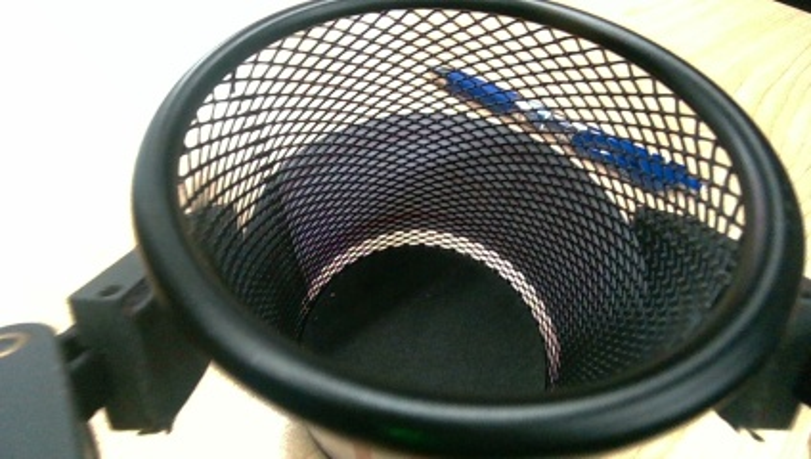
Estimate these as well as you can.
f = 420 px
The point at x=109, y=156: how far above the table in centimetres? 0.0 cm
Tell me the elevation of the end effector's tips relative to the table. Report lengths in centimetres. 4.2 cm
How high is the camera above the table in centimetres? 13.5 cm
